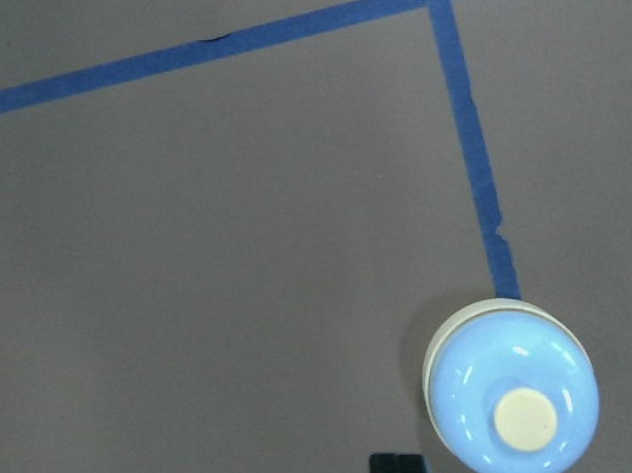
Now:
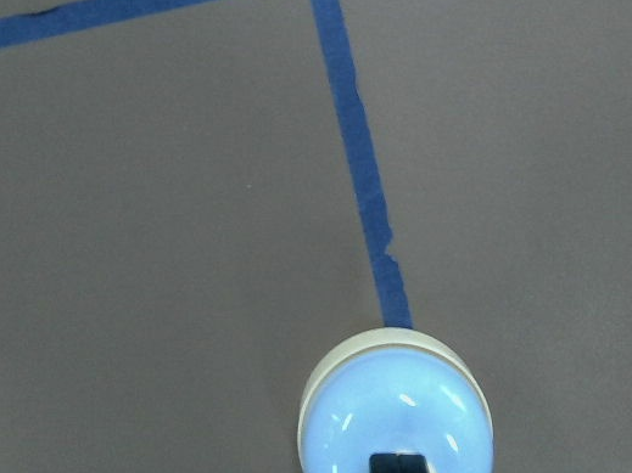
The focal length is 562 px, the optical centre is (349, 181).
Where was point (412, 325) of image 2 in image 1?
[520, 296]
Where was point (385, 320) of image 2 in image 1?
[496, 291]
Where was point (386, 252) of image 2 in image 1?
[497, 232]
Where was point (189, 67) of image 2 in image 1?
[332, 79]
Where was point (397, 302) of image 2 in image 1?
[507, 275]
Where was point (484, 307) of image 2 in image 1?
[584, 281]
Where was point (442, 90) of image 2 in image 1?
[544, 94]
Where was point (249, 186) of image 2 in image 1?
[381, 177]
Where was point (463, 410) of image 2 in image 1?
[573, 362]
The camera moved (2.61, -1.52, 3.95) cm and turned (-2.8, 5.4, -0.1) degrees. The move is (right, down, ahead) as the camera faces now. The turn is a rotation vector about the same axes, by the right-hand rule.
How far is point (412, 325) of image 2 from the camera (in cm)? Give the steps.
In image 1: (520, 296)
Lens distortion: small
Corrected for the turn = (520, 296) rotated by (2.8, -5.4, 0.1) degrees = (462, 266)
Shift in y = 266 − 325 = -59 px
Pixels from centre = 266 − 181 = 85 px
Depth = (focal length × move down − pixels from centre × move ahead) / shift = (562 × (-1.52) − 85 × 3.95) / (-59) = (-854.24 − 335.75) / (-59) = -1189.99 / (-59) = 20.2 cm
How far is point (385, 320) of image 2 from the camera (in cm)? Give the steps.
In image 1: (496, 291)
Lens distortion: small
Corrected for the turn = (496, 291) rotated by (2.8, -5.4, 0.1) degrees = (439, 261)
Shift in y = 261 − 320 = -59 px
Pixels from centre = 261 − 181 = 80 px
Depth = (focal length × move down − pixels from centre × move ahead) / shift = (562 × (-1.52) − 80 × 3.95) / (-59) = (-854.24 − 316) / (-59) = -1170.24 / (-59) = 19.8 cm
